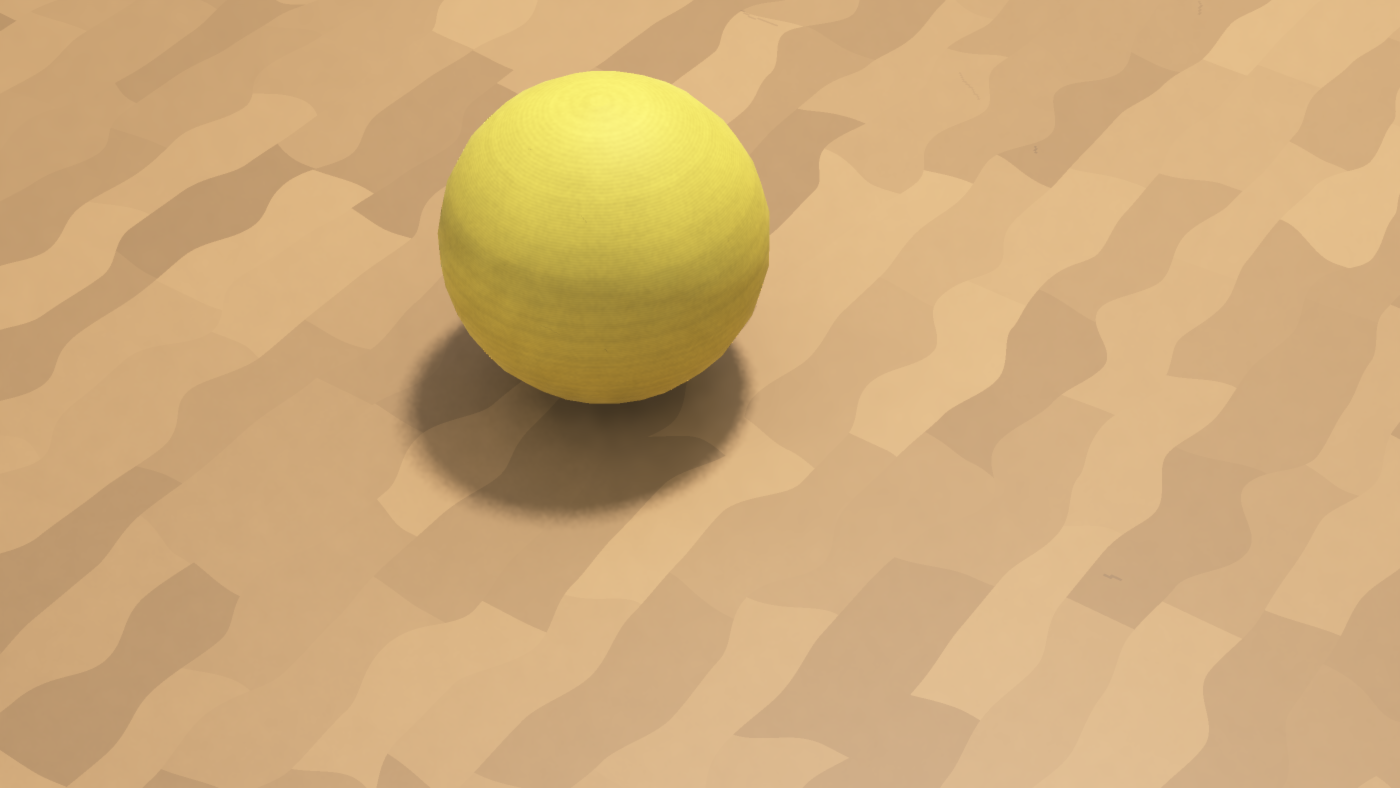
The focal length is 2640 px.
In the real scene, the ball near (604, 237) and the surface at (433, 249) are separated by 8.0 centimeters, point to point.
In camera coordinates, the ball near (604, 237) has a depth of 42.4 centimeters.
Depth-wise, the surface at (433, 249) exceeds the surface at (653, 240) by 7.1 centimeters.
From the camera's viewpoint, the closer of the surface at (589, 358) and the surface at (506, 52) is the surface at (589, 358).
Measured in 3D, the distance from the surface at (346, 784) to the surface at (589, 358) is 8.1 centimeters.
